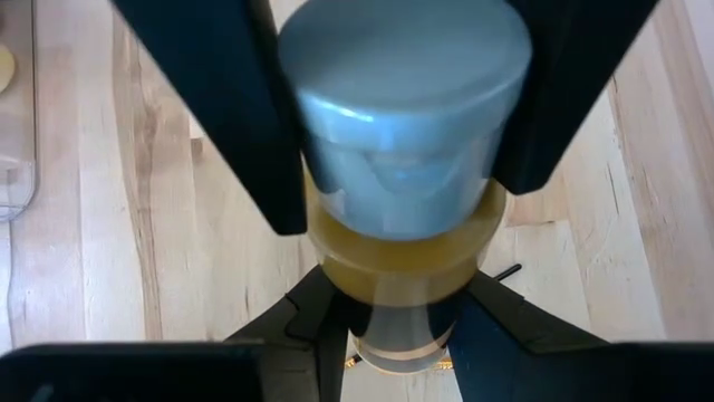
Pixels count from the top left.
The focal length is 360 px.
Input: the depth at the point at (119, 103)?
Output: about 277 mm
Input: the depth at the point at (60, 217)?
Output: about 267 mm
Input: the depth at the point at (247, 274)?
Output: about 256 mm
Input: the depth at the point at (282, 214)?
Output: about 46 mm
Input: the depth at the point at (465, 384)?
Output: about 82 mm
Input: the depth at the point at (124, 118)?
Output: about 275 mm
